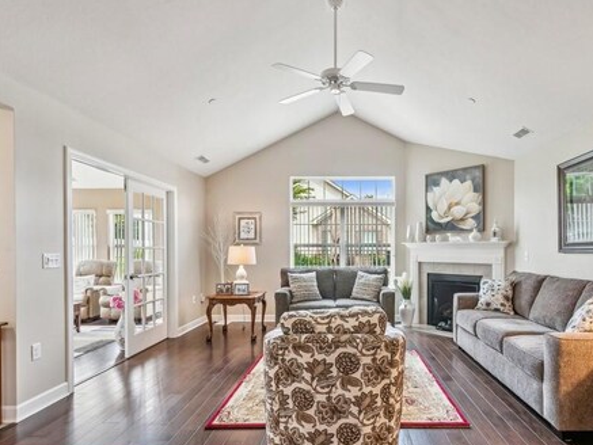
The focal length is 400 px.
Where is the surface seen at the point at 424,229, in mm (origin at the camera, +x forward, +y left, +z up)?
(6132, -2042, -121)

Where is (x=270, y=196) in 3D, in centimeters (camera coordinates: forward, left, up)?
(685, 40, 43)

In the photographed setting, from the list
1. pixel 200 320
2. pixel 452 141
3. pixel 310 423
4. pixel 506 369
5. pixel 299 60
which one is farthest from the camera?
pixel 200 320

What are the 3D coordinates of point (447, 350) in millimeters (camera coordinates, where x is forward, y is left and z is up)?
(4538, -1818, -1542)

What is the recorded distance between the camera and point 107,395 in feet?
11.6

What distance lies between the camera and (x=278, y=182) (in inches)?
269

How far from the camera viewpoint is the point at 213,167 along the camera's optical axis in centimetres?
669

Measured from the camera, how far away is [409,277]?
618cm

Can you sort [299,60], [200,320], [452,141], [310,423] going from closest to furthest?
[310,423] → [299,60] → [452,141] → [200,320]

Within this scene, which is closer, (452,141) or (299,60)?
(299,60)

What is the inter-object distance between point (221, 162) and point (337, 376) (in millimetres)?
5178

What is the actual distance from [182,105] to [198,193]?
244 centimetres

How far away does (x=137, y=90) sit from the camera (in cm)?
391

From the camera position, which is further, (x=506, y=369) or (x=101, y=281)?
(x=101, y=281)

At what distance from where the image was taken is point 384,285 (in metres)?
5.69

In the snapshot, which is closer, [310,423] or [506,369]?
[310,423]

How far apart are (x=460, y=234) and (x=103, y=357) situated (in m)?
4.92

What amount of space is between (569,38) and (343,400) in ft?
9.11

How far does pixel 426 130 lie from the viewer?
552 cm

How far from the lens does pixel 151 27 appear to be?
3.14 meters

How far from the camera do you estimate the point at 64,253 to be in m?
3.67

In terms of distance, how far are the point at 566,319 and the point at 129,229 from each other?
4.62 metres

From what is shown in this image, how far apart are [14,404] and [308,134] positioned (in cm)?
518
